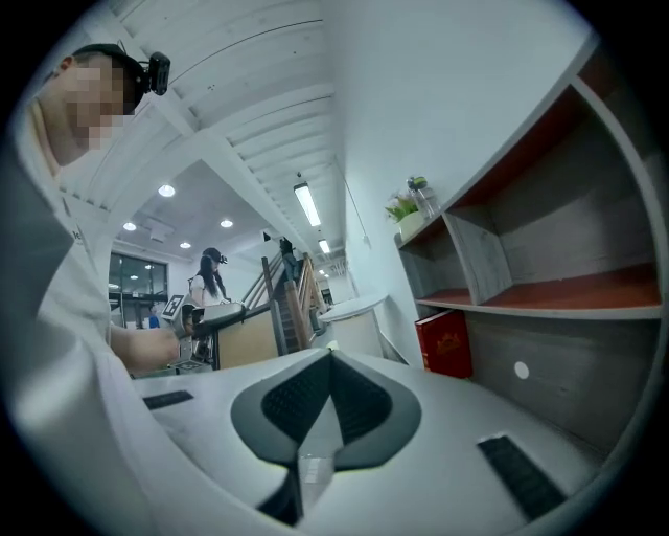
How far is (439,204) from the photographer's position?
407mm

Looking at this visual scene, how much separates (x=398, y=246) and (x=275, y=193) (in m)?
2.268

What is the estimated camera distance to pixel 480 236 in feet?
0.846

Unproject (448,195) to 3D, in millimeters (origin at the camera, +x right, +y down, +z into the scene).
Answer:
(327, -200, 373)

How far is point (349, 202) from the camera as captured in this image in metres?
1.933

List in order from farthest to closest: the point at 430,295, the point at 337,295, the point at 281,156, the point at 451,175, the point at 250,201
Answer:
the point at 337,295 → the point at 250,201 → the point at 281,156 → the point at 430,295 → the point at 451,175

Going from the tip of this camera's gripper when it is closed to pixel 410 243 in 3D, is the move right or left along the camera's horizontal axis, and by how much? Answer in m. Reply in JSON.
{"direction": "right", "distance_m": 0.269}

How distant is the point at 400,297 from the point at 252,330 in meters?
1.013

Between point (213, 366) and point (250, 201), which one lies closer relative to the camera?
point (213, 366)

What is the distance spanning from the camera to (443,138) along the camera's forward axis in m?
0.303

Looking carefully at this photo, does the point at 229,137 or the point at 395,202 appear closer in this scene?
the point at 395,202

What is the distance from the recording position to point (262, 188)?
1.990 meters

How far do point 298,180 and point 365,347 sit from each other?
223.2 cm

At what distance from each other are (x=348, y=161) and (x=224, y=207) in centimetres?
266.6

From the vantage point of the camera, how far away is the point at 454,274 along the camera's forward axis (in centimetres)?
44.5

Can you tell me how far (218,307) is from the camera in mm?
248

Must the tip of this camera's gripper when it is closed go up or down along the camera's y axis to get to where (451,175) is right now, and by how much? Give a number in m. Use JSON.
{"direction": "up", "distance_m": 0.297}

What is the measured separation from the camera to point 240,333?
238mm

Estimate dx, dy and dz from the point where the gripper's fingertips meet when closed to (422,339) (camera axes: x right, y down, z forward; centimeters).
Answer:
(28.7, 18.6, 33.0)

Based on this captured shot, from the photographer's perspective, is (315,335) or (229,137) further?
(315,335)

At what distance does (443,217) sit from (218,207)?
3564 mm

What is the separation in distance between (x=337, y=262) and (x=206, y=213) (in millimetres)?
3325

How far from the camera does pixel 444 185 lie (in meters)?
0.377

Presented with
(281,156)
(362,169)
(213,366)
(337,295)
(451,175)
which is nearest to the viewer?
(213,366)

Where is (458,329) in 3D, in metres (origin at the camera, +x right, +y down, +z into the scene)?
(0.401, 0.210, 0.414)

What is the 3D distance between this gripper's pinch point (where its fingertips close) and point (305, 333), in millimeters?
2501

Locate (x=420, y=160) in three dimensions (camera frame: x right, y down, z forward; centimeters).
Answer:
(29.0, -35.3, 43.7)
